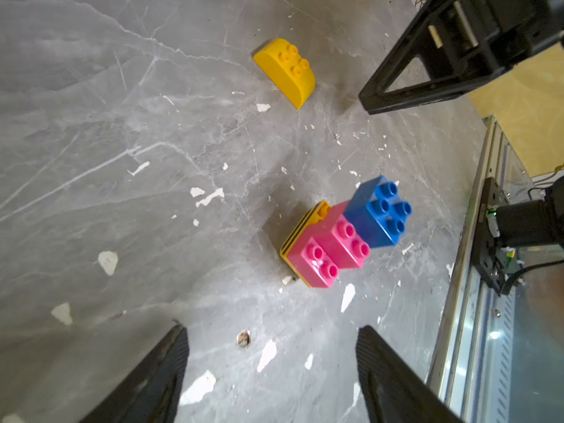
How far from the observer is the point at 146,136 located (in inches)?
6.12

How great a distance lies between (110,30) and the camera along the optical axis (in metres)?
0.16

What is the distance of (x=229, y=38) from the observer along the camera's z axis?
0.21 m

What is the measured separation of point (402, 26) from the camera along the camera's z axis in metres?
0.43

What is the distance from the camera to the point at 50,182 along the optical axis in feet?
0.41

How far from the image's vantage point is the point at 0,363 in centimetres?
10.2

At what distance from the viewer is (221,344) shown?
6.06 inches

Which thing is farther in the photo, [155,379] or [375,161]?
[375,161]

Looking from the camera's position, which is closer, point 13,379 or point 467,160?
point 13,379

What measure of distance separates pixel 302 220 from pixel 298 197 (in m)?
0.02

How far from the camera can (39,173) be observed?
0.12 m

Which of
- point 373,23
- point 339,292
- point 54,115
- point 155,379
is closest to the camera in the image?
point 155,379

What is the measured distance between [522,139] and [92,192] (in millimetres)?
805

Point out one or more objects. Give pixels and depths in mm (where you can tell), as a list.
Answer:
- blue brick [380,212]: 143 mm
- striped yellow brick [296,234]

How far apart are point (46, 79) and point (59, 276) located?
0.11 m

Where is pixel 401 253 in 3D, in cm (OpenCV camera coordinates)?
(13.3, 4.4, 27.6)

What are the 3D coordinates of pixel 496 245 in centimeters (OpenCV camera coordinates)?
(31.8, 4.8, 37.3)

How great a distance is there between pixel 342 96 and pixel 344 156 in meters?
0.08
